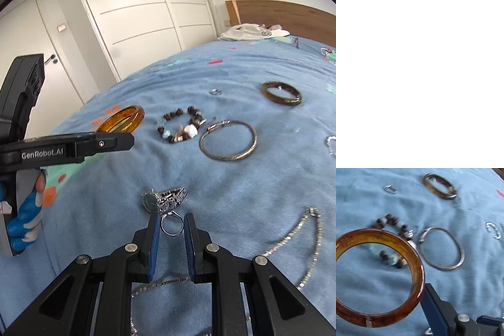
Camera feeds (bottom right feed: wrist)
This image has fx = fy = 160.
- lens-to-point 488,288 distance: 22 cm
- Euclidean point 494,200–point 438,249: 33 cm
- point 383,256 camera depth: 17 cm
